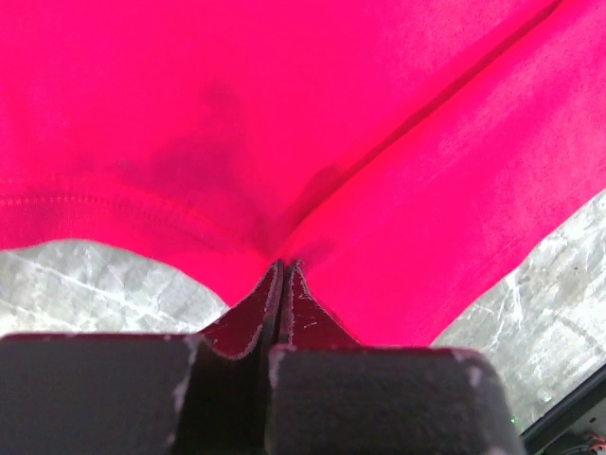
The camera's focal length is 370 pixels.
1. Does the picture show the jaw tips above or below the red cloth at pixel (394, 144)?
In the picture, the jaw tips are below the red cloth at pixel (394, 144).
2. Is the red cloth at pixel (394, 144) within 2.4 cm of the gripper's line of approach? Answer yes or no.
No
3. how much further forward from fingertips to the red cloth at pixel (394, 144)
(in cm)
Around 5.2 cm forward.
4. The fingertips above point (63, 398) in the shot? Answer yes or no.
Yes.
